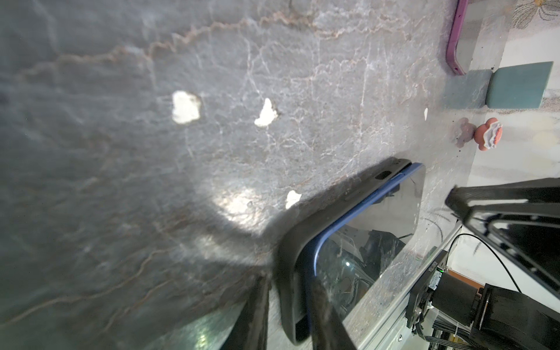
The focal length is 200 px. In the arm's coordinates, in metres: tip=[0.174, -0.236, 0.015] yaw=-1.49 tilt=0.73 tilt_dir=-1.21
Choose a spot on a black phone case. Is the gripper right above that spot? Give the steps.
Black phone case: at (313, 225)
Going straight down, the gripper lands at: (285, 285)
Gap right in the image ≈ 0.020 m
Gap up in the image ≈ 0.023 m
Image right, in the arm's axes = (cos(yaw), sin(yaw)) = (cos(-1.49), sin(-1.49)) = (0.081, -0.997)
Image up, in the arm's axes = (-sin(yaw), cos(yaw)) = (0.997, 0.081)
Move = gap right * image right + gap up * image up = 0.020 * (0.081, -0.997) + 0.023 * (0.997, 0.081) = (0.025, -0.018) m
New position = tip + move = (0.174, -0.236) + (0.025, -0.018) = (0.199, -0.254) m
Distance to move = sqrt(0.025^2 + (-0.018)^2) = 0.031 m
Lined up (within 0.02 m)? 0.031 >= 0.02, so no
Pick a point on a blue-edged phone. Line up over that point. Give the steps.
Blue-edged phone: at (348, 255)
Going straight down, the gripper lands at: (285, 285)
Gap right in the image ≈ 0.041 m
Gap up in the image ≈ 0.001 m
Image right, in the arm's axes = (cos(yaw), sin(yaw)) = (cos(-1.49), sin(-1.49)) = (0.081, -0.997)
Image up, in the arm's axes = (-sin(yaw), cos(yaw)) = (0.997, 0.081)
Move = gap right * image right + gap up * image up = 0.041 * (0.081, -0.997) + 0.001 * (0.997, 0.081) = (0.004, -0.041) m
New position = tip + move = (0.174, -0.236) + (0.004, -0.041) = (0.178, -0.277) m
Distance to move = sqrt(0.004^2 + (-0.041)^2) = 0.041 m
Lined up before moving (within 0.02 m)? 0.041 >= 0.02, so no
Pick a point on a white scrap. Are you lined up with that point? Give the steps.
White scrap: at (187, 102)
Going straight down, the gripper lands at: (285, 285)
Gap right in the image ≈ -0.032 m
Gap up in the image ≈ 0.078 m
Image right, in the arm's axes = (cos(yaw), sin(yaw)) = (cos(-1.49), sin(-1.49)) = (0.081, -0.997)
Image up, in the arm's axes = (-sin(yaw), cos(yaw)) = (0.997, 0.081)
Move = gap right * image right + gap up * image up = -0.032 * (0.081, -0.997) + 0.078 * (0.997, 0.081) = (0.075, 0.038) m
New position = tip + move = (0.174, -0.236) + (0.075, 0.038) = (0.249, -0.198) m
Distance to move = sqrt(0.075^2 + 0.038^2) = 0.084 m
Lined up (within 0.02 m)? 0.084 >= 0.02, so no
